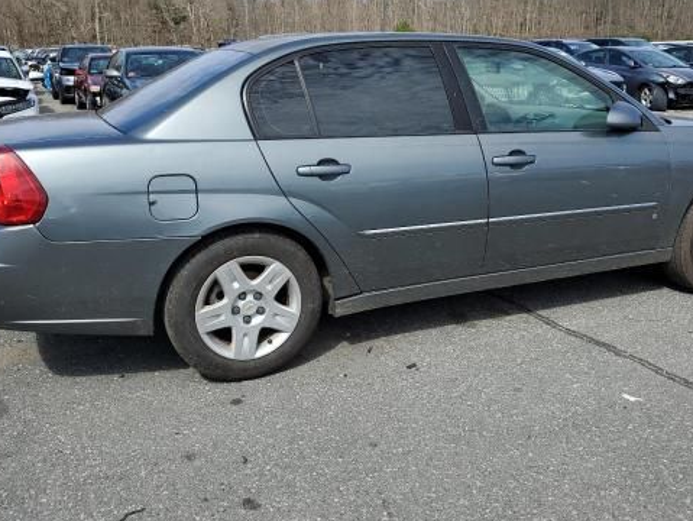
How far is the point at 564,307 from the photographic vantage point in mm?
4217

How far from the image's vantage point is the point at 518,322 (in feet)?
13.1

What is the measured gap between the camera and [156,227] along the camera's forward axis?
305cm

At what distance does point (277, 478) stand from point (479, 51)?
2498 mm

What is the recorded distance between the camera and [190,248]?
3.15 m

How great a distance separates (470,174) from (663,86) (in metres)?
14.8

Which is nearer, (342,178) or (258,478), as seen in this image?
(258,478)

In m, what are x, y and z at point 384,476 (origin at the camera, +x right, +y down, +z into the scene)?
(0.14, 0.81, 2.61)

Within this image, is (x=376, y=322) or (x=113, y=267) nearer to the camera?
(x=113, y=267)

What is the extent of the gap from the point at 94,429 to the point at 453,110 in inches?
89.9

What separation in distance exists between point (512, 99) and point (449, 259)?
102 centimetres

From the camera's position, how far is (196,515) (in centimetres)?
242

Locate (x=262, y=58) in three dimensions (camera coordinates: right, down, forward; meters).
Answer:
(-0.41, -0.99, 3.33)

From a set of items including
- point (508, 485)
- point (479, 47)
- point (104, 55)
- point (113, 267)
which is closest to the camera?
point (508, 485)

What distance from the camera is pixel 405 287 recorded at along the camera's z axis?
358 cm

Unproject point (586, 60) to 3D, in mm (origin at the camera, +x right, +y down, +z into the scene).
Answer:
(6535, -5448, 18188)

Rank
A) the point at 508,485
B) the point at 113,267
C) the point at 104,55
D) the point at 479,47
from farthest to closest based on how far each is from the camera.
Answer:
1. the point at 104,55
2. the point at 479,47
3. the point at 113,267
4. the point at 508,485

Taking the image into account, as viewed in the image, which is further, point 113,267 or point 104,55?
point 104,55

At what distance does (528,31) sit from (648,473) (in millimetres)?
66254

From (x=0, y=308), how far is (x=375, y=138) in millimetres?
1860

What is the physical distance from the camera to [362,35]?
3586 millimetres

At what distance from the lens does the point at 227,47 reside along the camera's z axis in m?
3.85

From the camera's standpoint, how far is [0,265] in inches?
118
